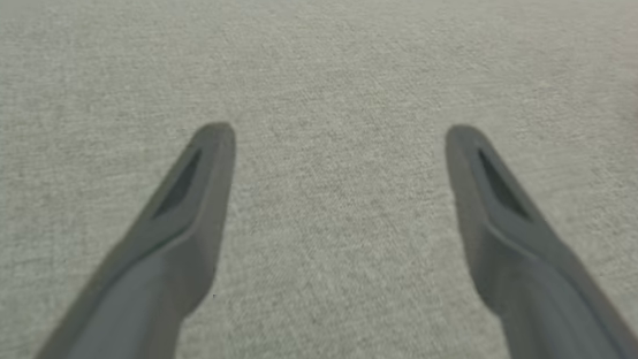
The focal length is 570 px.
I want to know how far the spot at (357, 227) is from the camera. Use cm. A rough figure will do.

18 cm

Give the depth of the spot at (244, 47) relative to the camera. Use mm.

261 mm

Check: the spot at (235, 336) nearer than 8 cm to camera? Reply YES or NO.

NO

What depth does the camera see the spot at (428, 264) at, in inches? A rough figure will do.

7 in

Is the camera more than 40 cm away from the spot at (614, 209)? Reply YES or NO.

NO

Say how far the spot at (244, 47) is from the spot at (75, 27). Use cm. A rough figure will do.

8 cm

